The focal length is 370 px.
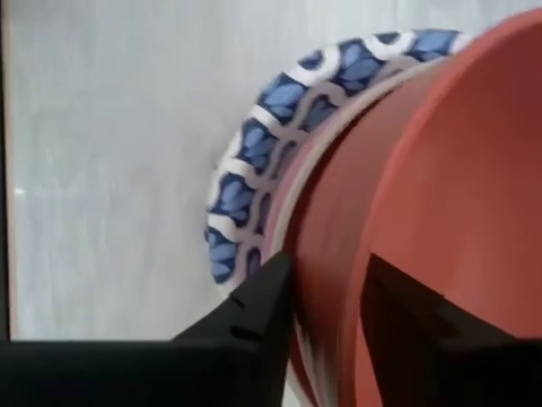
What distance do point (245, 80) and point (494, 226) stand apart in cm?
13.9

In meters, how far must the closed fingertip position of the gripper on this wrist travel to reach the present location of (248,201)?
0.084

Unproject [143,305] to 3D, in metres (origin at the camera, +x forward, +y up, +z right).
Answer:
(0.206, -0.057, -0.070)

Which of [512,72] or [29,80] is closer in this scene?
[512,72]

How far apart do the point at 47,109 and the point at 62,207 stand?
0.174 ft

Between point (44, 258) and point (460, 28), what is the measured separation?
257 millimetres

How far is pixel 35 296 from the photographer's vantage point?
20.5cm

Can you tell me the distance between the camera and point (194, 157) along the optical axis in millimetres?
200

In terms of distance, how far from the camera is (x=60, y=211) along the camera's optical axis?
0.203 m

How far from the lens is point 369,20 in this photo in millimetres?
192

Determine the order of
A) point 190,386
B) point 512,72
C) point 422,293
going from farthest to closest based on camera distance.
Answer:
point 512,72 → point 422,293 → point 190,386

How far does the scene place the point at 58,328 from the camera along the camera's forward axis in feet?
0.678

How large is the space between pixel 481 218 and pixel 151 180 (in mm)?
162

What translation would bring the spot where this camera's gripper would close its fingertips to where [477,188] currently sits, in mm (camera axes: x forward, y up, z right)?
(35, 26, 68)

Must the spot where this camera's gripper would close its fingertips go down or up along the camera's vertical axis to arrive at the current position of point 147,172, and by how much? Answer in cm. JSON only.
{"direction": "up", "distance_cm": 3.6}

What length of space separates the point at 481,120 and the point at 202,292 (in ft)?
0.517

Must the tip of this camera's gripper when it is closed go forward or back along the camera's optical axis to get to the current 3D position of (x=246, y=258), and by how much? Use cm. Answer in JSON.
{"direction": "forward", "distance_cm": 7.8}

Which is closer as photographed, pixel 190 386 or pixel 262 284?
pixel 190 386

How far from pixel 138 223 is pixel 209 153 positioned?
55 millimetres

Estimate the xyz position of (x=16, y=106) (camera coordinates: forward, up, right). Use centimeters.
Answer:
(20.0, 5.2, -13.6)

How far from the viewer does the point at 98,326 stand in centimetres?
20.7

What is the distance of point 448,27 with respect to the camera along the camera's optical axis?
0.192 meters

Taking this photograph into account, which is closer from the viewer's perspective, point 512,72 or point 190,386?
point 190,386

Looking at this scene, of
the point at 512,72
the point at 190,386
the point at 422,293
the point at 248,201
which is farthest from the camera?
the point at 248,201

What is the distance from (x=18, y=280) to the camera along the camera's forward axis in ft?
0.671

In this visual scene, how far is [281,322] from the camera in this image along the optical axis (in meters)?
0.078

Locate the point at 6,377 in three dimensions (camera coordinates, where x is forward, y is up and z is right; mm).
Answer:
(36, -17, -25)
